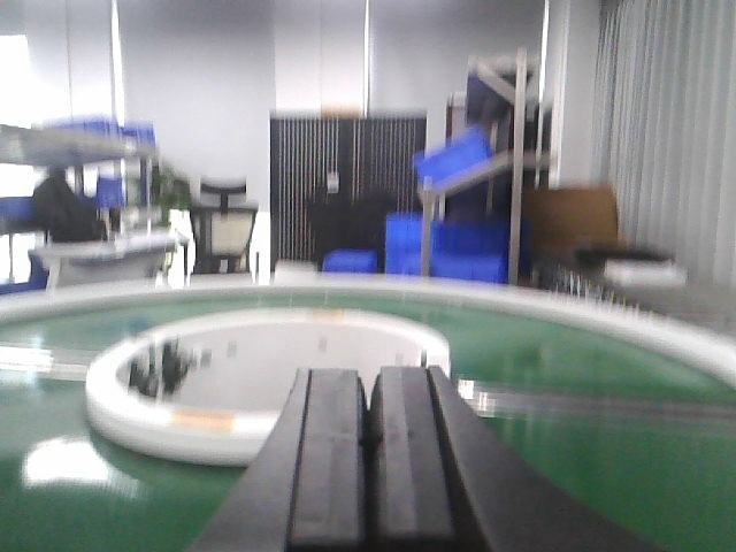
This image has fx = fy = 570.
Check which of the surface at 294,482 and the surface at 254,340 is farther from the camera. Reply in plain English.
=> The more distant is the surface at 254,340.
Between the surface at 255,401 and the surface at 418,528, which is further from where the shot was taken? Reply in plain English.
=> The surface at 255,401.
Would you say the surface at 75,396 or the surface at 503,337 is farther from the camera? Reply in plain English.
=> The surface at 503,337, by depth.
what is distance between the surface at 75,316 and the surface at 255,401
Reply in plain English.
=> Approximately 52.1 cm.
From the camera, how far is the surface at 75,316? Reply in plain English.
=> It's about 135.9 cm away.
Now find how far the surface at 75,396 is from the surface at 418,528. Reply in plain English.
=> Best guess: 90.4 cm.
